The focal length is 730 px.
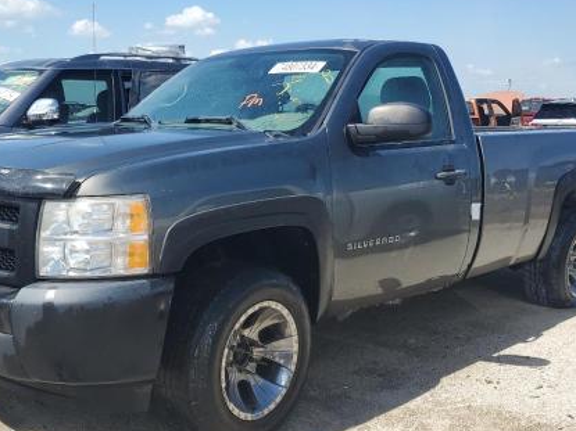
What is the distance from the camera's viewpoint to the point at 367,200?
376cm

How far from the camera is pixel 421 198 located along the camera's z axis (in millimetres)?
4091

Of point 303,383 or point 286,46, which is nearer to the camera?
point 303,383

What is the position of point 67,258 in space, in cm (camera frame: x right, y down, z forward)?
(-85, 16, 274)

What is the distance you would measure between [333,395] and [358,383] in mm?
246

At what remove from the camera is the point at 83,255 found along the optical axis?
2.74 meters

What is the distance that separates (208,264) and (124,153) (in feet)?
2.08

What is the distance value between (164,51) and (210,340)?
276 inches

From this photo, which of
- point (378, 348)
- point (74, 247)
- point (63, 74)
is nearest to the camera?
point (74, 247)

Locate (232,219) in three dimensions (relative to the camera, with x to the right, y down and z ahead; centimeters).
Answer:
(-24, 2, 307)

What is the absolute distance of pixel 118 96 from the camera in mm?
6952

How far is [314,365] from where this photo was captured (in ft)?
14.5

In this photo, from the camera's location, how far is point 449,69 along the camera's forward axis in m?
4.70

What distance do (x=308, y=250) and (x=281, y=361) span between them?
1.81 ft

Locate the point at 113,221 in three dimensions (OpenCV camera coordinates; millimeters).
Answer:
(-675, 21, 2772)

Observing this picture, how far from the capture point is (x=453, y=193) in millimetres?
4326

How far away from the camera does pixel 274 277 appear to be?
10.9 feet

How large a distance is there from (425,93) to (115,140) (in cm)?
206

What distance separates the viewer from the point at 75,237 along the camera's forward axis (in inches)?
108

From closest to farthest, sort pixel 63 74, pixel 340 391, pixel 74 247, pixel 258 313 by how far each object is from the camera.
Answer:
pixel 74 247, pixel 258 313, pixel 340 391, pixel 63 74

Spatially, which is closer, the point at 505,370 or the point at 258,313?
the point at 258,313

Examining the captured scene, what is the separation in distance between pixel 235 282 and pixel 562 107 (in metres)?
14.2

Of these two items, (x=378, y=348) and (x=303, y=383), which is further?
(x=378, y=348)
